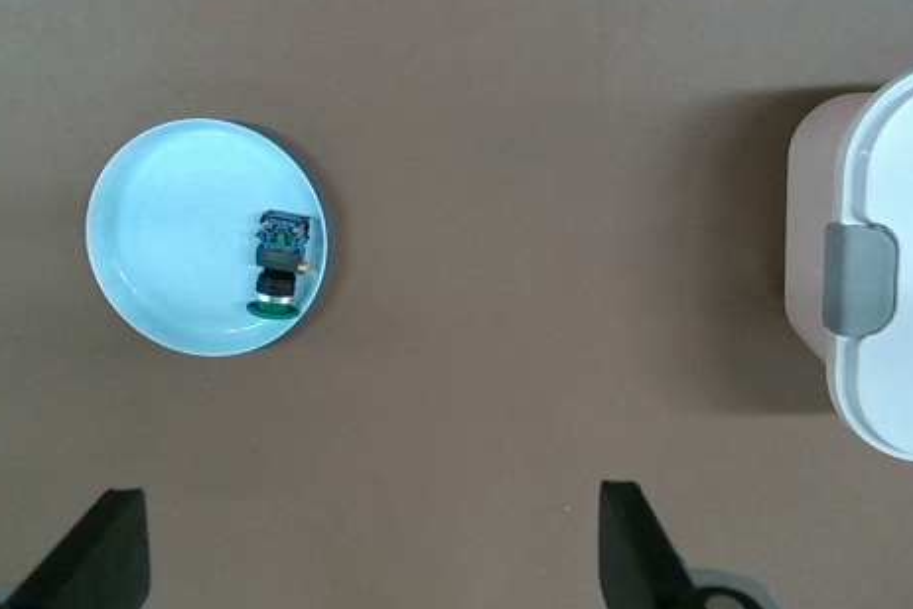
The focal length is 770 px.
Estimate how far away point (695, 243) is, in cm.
58.3
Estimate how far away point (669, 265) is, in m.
0.587
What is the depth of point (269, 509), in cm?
63.7
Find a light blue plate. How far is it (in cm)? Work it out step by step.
Position in the image: (176, 205)
Endpoints: (207, 119), (207, 355)
Size in the image = 355 - 119 = 236 px
True size: about 18.4 cm
Depth = focal length * true size / size in the image = 770 * 18.4 / 236 = 60.0 cm
